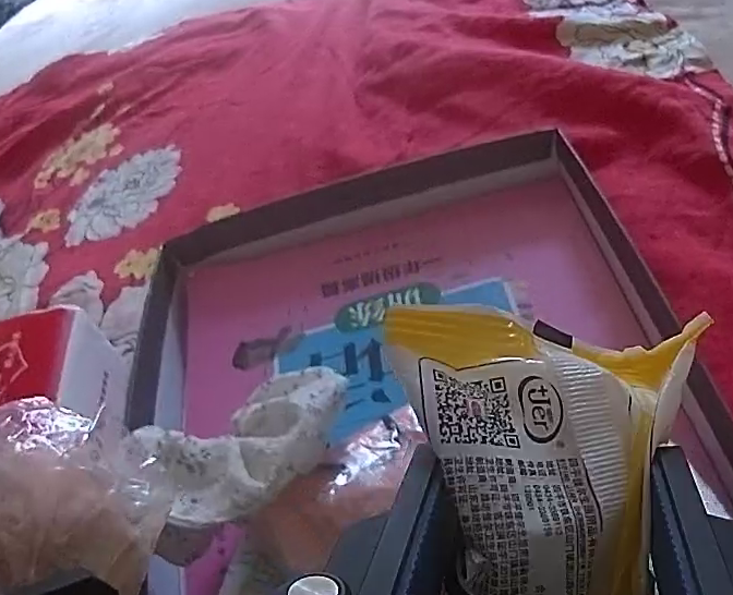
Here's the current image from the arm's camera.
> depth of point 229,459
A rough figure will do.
20 cm
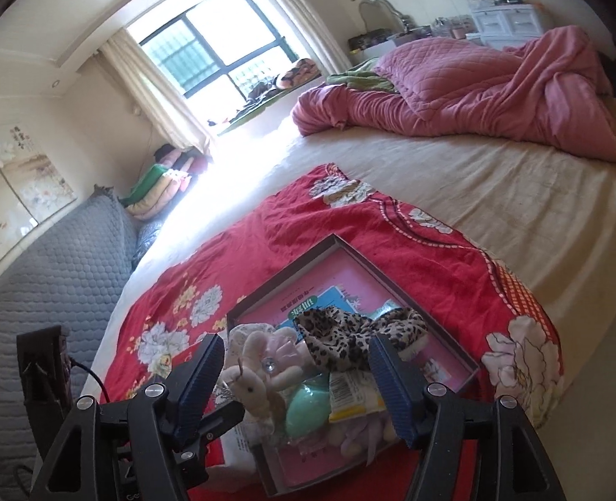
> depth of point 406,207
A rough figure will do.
40 cm
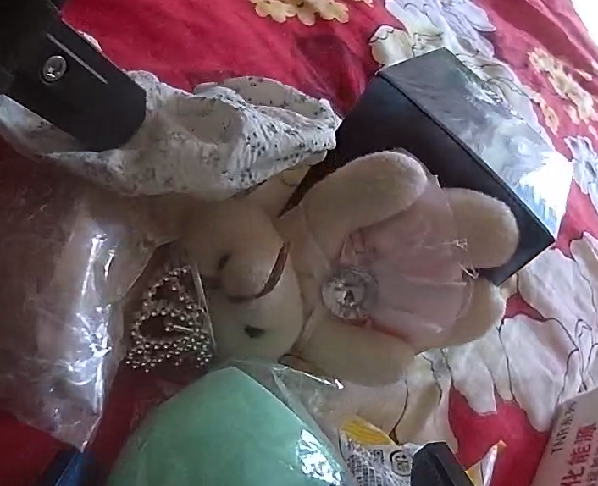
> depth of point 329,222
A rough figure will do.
14 cm
